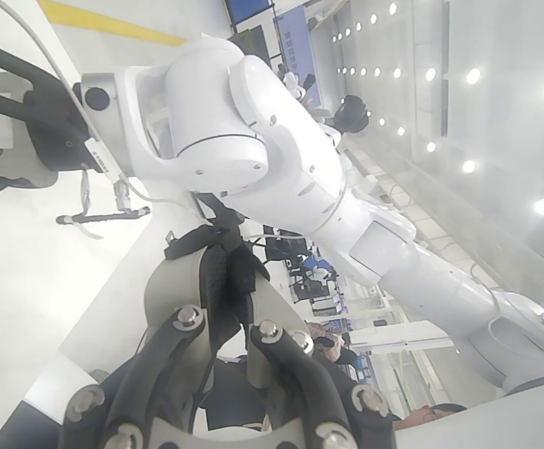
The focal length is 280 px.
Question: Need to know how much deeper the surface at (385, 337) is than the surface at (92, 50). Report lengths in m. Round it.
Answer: 3.5

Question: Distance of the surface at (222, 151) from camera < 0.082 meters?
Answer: no

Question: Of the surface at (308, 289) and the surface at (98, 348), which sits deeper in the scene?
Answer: surface at (308, 289)

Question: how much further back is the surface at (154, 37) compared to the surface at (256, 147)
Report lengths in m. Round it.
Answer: 2.3

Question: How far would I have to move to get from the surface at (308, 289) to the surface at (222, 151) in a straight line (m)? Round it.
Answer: 5.2

